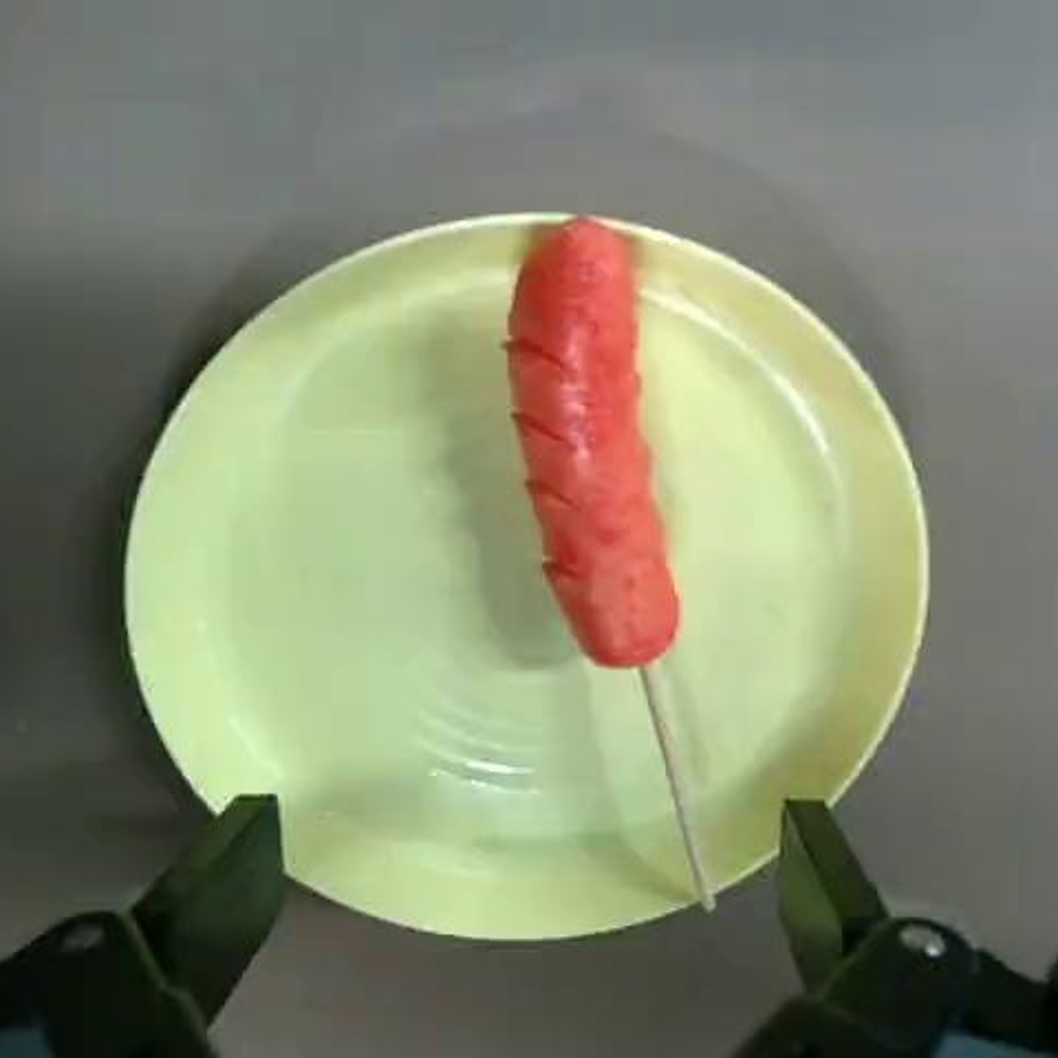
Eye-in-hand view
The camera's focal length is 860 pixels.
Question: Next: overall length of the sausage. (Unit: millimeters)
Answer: 93 millimeters

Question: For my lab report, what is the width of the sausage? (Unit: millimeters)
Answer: 25 millimeters

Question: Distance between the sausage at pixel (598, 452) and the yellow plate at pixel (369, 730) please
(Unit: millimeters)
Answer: 99 millimeters

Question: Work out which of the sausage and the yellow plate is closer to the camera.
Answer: the sausage

